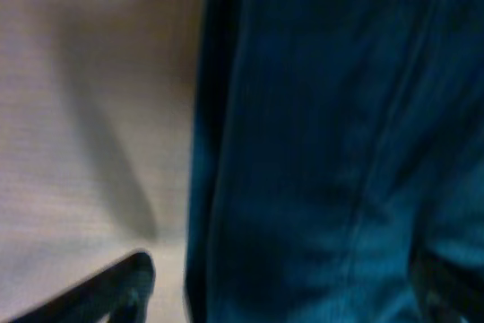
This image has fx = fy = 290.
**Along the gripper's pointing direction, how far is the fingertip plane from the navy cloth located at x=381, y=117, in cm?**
1.8

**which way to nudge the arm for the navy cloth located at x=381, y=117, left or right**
right

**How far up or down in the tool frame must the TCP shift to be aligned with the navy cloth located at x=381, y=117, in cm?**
up by 4.4

